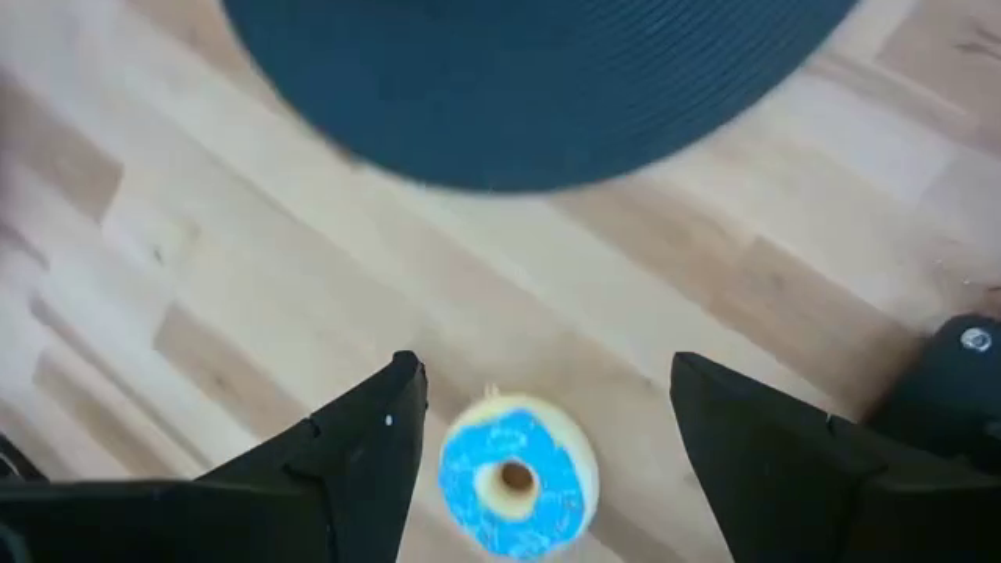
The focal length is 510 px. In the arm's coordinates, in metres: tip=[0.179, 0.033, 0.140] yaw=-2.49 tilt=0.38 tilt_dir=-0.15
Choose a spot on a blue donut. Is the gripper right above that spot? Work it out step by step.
Blue donut: pixel (512, 438)
Spot straight below the gripper: (604, 295)
Gap right in the image ~ -0.038 m
Gap up in the image ~ -0.065 m
Image right, in the arm's axes = (cos(yaw), sin(yaw)) = (cos(-2.49), sin(-2.49)) = (-0.795, -0.606)
Image up, in the arm's axes = (-sin(yaw), cos(yaw)) = (0.606, -0.795)
Move = gap right * image right + gap up * image up = -0.038 * (-0.795, -0.606) + (-0.065) * (0.606, -0.795) = (-0.009, 0.075) m
Target = tip + move = (0.179, 0.033) + (-0.009, 0.075) = (0.170, 0.108) m
Length of the move = sqrt((-0.009)**2 + 0.075**2) = 0.076 m
Lined up (within 0.02 m)? 0.076 >= 0.02, so no
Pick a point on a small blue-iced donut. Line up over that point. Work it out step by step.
Small blue-iced donut: pixel (516, 468)
Spot straight below the gripper: (604, 295)
Gap right in the image ~ -0.038 m
Gap up in the image ~ -0.081 m
Image right, in the arm's axes = (cos(yaw), sin(yaw)) = (cos(-2.49), sin(-2.49)) = (-0.795, -0.606)
Image up, in the arm's axes = (-sin(yaw), cos(yaw)) = (0.606, -0.795)
Move = gap right * image right + gap up * image up = -0.038 * (-0.795, -0.606) + (-0.081) * (0.606, -0.795) = (-0.019, 0.087) m
Target = tip + move = (0.179, 0.033) + (-0.019, 0.087) = (0.160, 0.120) m
Length of the move = sqrt((-0.019)**2 + 0.087**2) = 0.089 m
Lined up before the move (within 0.02 m)? 0.089 >= 0.02, so no
